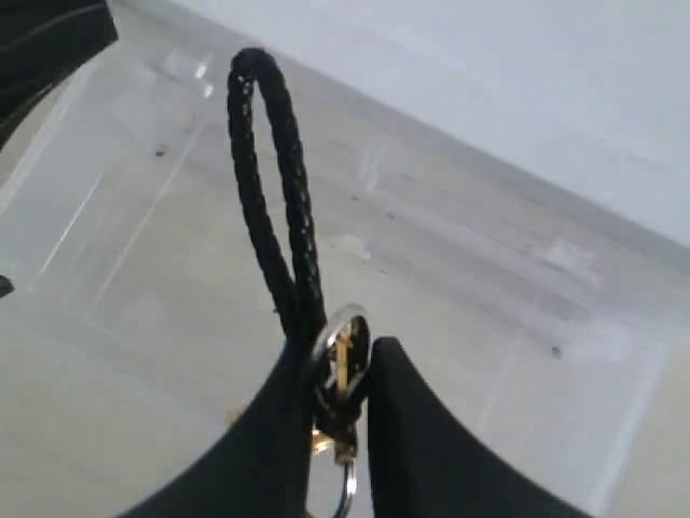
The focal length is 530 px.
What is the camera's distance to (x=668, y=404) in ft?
1.238

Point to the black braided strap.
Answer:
(271, 194)

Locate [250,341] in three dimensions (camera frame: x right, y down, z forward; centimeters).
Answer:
(-6.6, 7.6, 38.1)

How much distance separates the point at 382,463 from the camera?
0.092 m

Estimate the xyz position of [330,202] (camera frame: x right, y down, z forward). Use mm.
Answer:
(-10, -25, 402)

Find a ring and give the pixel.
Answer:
(342,348)

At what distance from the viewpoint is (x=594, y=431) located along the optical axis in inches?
14.67

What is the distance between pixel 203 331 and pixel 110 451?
0.098 meters

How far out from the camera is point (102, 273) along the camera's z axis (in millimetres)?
389

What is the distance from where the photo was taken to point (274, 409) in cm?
8.6

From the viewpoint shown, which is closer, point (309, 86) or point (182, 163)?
point (309, 86)

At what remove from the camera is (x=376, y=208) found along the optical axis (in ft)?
1.316

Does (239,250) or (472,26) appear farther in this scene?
(239,250)

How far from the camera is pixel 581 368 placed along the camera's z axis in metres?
0.381

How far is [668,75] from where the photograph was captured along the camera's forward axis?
16.5cm

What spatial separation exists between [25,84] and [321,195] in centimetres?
23.0

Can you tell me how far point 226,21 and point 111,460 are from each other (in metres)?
0.317

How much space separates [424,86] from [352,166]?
83 millimetres

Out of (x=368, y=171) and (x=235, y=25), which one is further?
(x=368, y=171)
